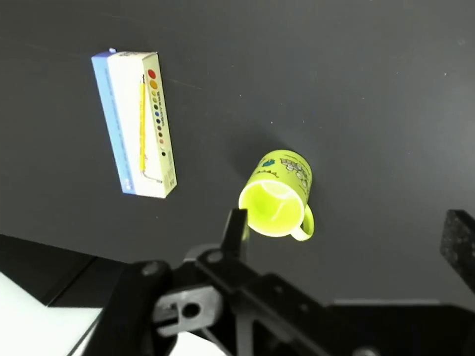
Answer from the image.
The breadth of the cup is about 9 cm.
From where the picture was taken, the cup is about 52 cm away.
